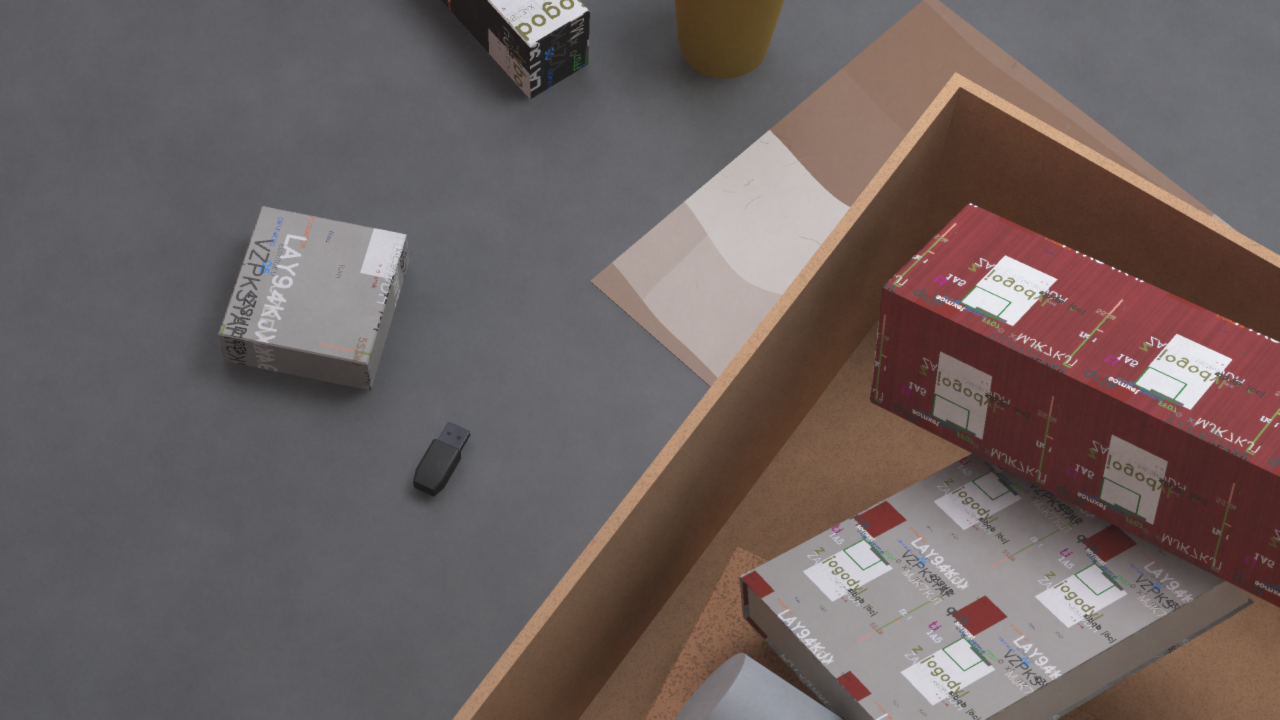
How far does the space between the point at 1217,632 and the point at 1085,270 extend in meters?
0.215

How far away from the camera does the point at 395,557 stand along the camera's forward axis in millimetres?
1110

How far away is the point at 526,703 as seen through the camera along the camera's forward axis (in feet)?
3.153

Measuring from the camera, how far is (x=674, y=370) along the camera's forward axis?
116.4 cm

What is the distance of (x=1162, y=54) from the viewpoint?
126.8 cm

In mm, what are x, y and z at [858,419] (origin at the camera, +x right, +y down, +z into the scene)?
(107, 29, 1150)

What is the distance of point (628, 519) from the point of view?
94.1 centimetres

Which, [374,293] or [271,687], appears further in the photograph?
[374,293]

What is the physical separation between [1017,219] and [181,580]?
0.424 meters

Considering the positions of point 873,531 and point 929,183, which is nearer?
point 873,531

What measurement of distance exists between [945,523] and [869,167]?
0.286 m

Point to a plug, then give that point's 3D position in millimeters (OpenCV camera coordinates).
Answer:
(440, 460), at (-95, 48, 1124)

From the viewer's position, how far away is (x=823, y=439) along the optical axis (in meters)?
1.144

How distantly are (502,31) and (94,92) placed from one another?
0.709 ft

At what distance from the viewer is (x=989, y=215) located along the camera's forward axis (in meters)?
1.018

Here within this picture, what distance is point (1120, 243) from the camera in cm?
105.9

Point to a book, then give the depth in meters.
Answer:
[976, 603], 0.959 meters

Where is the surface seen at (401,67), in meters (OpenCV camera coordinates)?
(-0.126, -0.154, 1.245)

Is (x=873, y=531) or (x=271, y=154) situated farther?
(x=271, y=154)
